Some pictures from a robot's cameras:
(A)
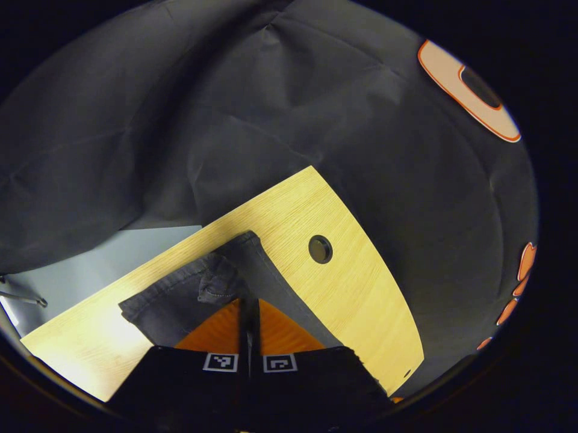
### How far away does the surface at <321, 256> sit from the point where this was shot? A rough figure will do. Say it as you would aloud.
thirty-four centimetres

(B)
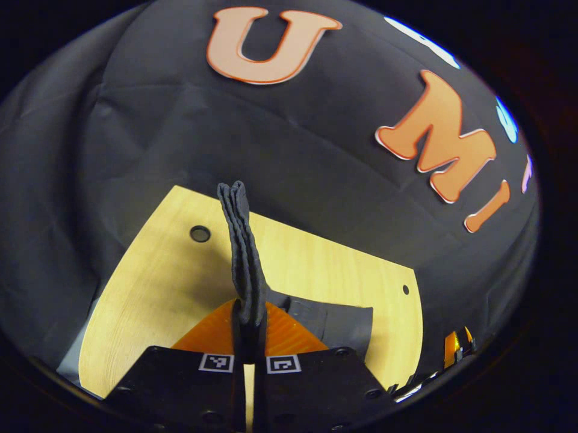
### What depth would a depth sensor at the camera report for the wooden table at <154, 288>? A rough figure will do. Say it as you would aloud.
twenty-nine centimetres

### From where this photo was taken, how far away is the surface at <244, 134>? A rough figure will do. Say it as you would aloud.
forty-five centimetres

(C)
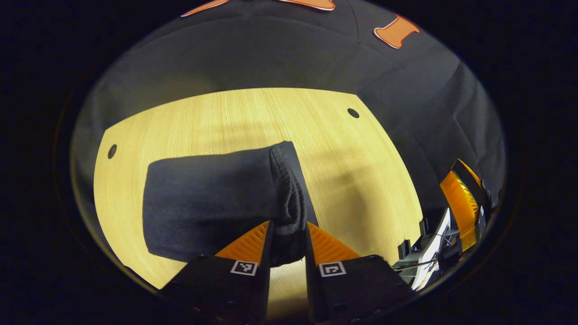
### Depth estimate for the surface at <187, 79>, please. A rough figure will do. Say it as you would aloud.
twenty centimetres

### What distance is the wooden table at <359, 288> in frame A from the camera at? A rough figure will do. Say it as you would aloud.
thirty-five centimetres

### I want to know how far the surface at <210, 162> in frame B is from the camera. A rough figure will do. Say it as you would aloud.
fifty-two centimetres

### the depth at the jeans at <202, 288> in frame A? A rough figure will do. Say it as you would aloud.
nineteen centimetres

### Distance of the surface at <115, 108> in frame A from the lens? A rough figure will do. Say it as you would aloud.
twenty centimetres

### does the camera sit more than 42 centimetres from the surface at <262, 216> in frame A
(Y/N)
N

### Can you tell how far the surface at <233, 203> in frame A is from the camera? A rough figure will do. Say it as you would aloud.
sixty-nine centimetres

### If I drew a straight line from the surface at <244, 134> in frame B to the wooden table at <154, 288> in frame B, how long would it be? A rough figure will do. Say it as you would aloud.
forty-seven centimetres

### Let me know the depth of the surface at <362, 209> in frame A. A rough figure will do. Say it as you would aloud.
forty-five centimetres

